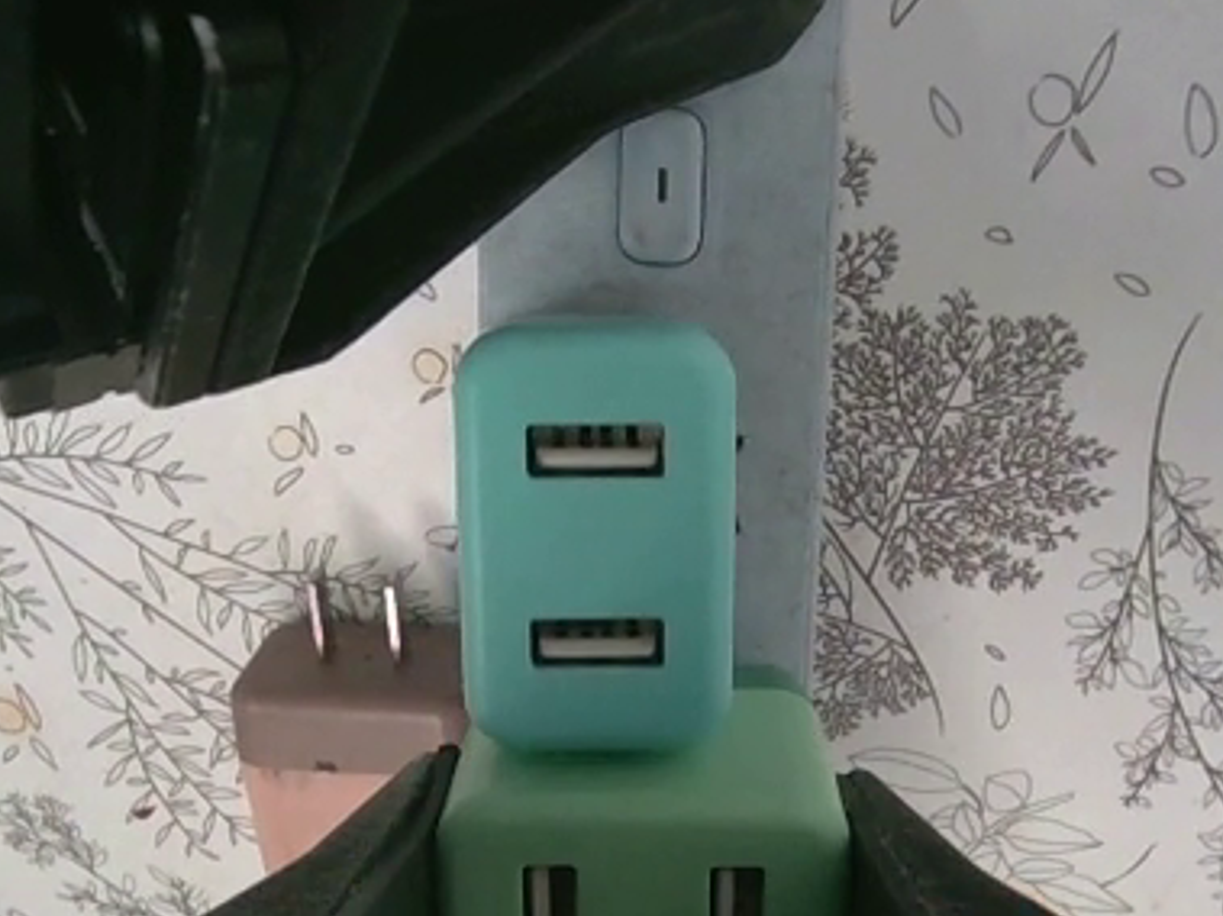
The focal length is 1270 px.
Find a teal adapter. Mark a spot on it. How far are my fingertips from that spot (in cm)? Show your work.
Where the fingertips would meet: pixel (649, 790), depth ≈ 14.9 cm
Teal adapter: pixel (598, 424), depth ≈ 11.4 cm
Ahead = object depth - fingertip depth = 11.4 - 14.9 = -3.5 cm
Right of the fingertips ≈ -0.4 cm
Down from the fingertips ≈ -3.7 cm
Straight-line distance = sqrt(ahead^2 + right^2 + down^2) = sqrt((-3.5)^2 + (-0.4)^2 + (-3.7)^2) = 5.1 cm
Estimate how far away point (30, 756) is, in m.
0.24
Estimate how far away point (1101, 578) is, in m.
0.21
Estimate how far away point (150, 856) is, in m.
0.25
